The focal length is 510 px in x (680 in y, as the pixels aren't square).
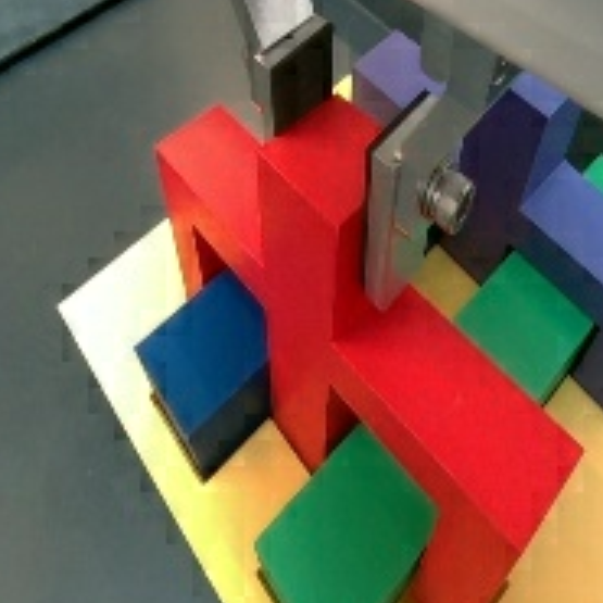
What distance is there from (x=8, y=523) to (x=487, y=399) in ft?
0.76

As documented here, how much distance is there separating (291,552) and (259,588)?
0.03 m

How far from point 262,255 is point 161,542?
0.448 feet

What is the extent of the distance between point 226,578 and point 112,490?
98 mm

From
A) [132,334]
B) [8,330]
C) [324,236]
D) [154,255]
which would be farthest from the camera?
[8,330]

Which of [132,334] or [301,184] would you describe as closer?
[301,184]

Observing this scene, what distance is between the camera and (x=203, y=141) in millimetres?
185

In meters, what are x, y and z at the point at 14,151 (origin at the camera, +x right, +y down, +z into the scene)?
(-0.198, -0.078, 0.358)

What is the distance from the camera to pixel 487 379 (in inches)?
5.21

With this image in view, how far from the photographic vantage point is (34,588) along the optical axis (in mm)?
230

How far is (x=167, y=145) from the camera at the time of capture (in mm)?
184

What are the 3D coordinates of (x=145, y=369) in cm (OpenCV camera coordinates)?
(-5.8, 1.9, 18.8)

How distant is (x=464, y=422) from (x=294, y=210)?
2.29 inches

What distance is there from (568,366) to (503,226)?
0.05 m

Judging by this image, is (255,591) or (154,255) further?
(154,255)

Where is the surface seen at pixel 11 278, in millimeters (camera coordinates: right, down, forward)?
(-175, -10, 310)

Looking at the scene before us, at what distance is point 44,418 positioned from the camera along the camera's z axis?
0.27 metres

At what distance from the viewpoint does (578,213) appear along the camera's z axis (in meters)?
0.19

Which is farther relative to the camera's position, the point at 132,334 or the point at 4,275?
the point at 4,275

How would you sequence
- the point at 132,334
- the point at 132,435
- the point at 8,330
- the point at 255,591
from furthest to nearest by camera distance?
1. the point at 8,330
2. the point at 132,334
3. the point at 132,435
4. the point at 255,591

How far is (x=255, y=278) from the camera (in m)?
0.16

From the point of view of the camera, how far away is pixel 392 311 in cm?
14.1

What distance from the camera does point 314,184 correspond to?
4.79 inches
